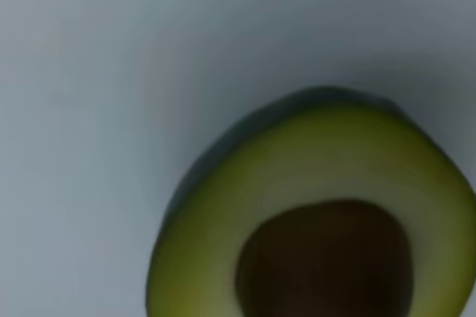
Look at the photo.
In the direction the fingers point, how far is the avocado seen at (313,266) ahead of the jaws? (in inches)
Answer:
~0.6 inches.
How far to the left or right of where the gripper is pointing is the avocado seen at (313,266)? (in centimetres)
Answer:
Right 1.8 centimetres.
